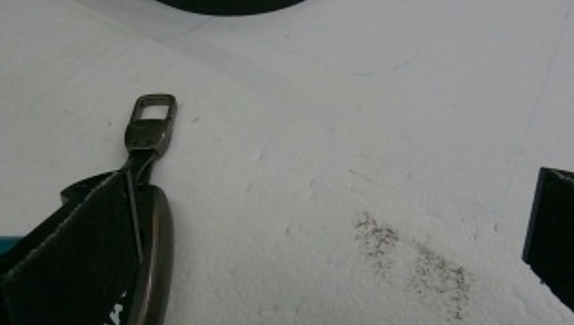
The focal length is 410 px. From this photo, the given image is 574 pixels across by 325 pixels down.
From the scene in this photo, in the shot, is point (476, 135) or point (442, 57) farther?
point (442, 57)

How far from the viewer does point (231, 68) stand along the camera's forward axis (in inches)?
9.39

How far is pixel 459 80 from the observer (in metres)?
0.231

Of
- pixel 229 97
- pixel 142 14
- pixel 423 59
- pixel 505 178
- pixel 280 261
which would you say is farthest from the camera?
pixel 142 14

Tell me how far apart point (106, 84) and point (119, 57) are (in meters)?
0.024

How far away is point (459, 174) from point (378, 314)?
7.9 cm

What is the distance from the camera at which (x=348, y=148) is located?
19.9 centimetres

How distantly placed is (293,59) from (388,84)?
5.7cm

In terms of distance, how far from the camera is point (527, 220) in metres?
0.172

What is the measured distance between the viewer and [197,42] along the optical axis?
0.256 meters

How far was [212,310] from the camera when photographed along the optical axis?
14.9 centimetres

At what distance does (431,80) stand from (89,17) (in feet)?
0.733

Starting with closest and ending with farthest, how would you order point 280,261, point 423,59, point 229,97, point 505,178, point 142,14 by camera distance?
point 280,261 → point 505,178 → point 229,97 → point 423,59 → point 142,14

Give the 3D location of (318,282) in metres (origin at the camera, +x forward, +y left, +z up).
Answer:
(0.156, -0.012, -0.046)

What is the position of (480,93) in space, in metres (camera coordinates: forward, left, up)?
(0.223, -0.105, 0.038)

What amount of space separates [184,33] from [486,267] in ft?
0.706

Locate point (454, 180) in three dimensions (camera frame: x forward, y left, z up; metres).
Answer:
(0.186, -0.076, -0.008)

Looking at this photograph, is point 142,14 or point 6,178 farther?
point 142,14

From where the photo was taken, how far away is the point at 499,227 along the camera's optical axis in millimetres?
170

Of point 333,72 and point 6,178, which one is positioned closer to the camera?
point 6,178

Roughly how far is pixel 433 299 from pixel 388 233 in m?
0.031

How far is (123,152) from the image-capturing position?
0.650 feet

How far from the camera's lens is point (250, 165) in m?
0.192
